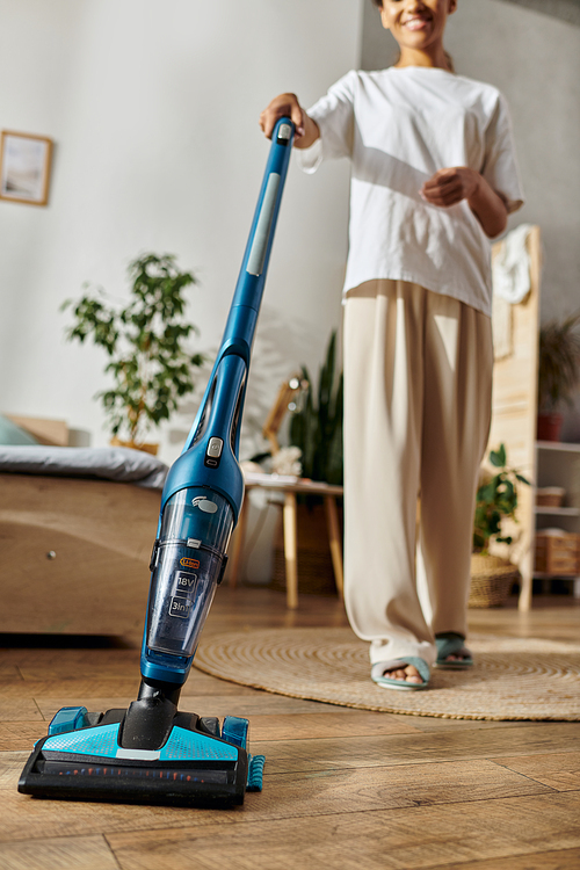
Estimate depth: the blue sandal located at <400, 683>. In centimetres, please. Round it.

Approximately 246 cm.

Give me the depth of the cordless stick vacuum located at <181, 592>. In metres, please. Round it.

Approximately 1.76 m.

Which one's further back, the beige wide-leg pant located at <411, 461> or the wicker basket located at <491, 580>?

The wicker basket is deeper.

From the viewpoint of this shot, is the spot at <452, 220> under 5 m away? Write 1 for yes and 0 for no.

1

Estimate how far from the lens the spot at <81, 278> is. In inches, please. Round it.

Close to 186 in.

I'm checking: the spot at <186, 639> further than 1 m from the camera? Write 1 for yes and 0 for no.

1

